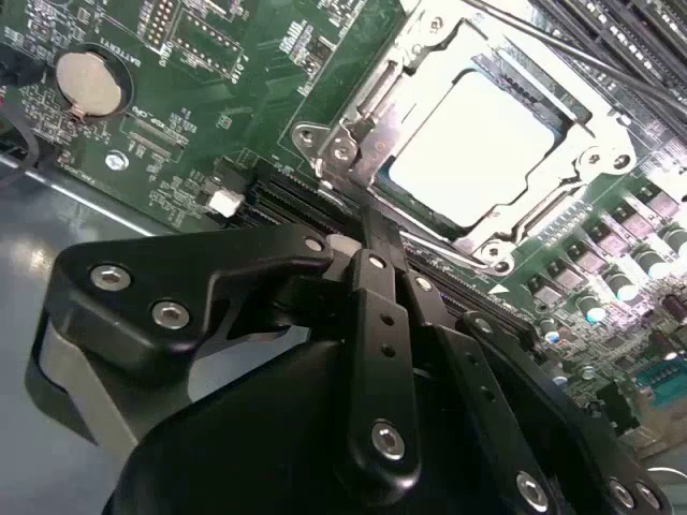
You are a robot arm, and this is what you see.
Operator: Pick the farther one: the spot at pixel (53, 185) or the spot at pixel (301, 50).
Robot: the spot at pixel (53, 185)
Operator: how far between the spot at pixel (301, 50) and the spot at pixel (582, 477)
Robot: 13 centimeters
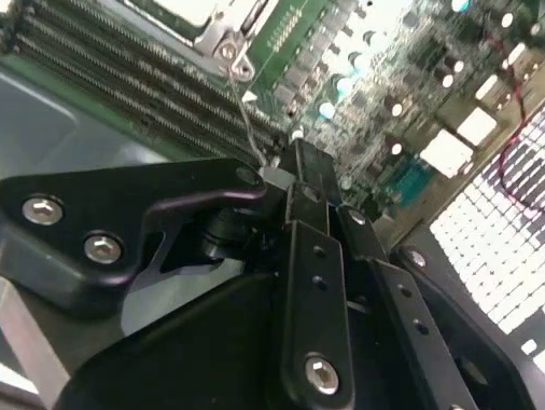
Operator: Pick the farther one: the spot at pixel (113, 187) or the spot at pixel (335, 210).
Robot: the spot at pixel (335, 210)
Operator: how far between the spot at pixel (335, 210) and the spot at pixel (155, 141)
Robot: 14 centimeters
